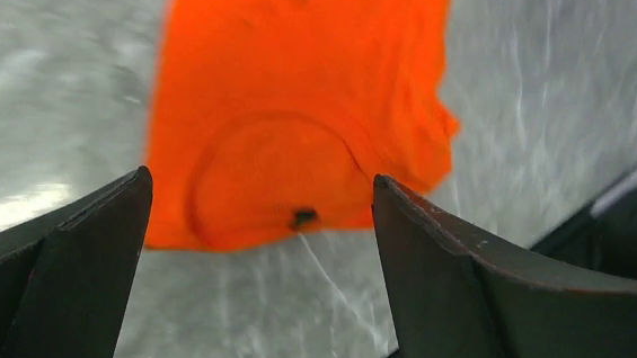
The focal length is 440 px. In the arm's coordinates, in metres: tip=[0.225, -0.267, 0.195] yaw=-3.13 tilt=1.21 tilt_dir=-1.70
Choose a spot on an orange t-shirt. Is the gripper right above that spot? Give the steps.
Orange t-shirt: at (303, 54)
Going straight down, the gripper lands at: (180, 223)
Gap right in the picture ≈ 0.082 m
Gap up in the picture ≈ 0.133 m
Picture right, in the arm's axes = (cos(yaw), sin(yaw)) = (cos(-3.13), sin(-3.13)) = (-1.000, -0.012)
Picture up, in the arm's axes = (-sin(yaw), cos(yaw)) = (0.012, -1.000)
Move = gap right × picture right + gap up × picture up = 0.082 × (-1.000, -0.012) + 0.133 × (0.012, -1.000) = (-0.080, -0.134) m
New position = tip + move = (0.225, -0.267) + (-0.080, -0.134) = (0.145, -0.401) m
Length of the move = √((-0.080)² + (-0.134)²) = 0.156 m
Lined up (within 0.02 m)? 0.156 ≥ 0.02, so no
